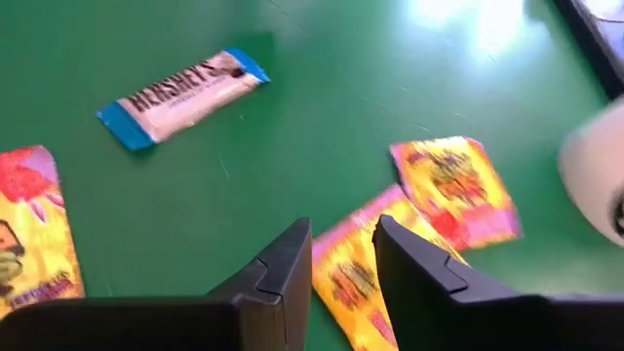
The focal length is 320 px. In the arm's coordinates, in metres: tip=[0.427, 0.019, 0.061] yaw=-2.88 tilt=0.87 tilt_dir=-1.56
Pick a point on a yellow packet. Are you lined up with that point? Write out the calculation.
Yellow packet: at (356, 273)
Spot straight below the gripper: (302, 267)
Offset right in the image: about 0.027 m
Offset up in the image: about -0.002 m
Image right, in the arm's axes = (cos(yaw), sin(yaw)) = (cos(-2.88), sin(-2.88)) = (-0.966, -0.259)
Image up, in the arm's axes = (-sin(yaw), cos(yaw)) = (0.259, -0.966)
Move = offset right * image right + offset up * image up = 0.027 * (-0.966, -0.259) + (-0.002) * (0.259, -0.966) = (-0.027, -0.005) m
New position = tip + move = (0.427, 0.019) + (-0.027, -0.005) = (0.400, 0.014) m
Length of the move = sqrt((-0.027)^2 + (-0.005)^2) = 0.027 m
Lined up (within 0.02 m)? 0.027 >= 0.02, so no
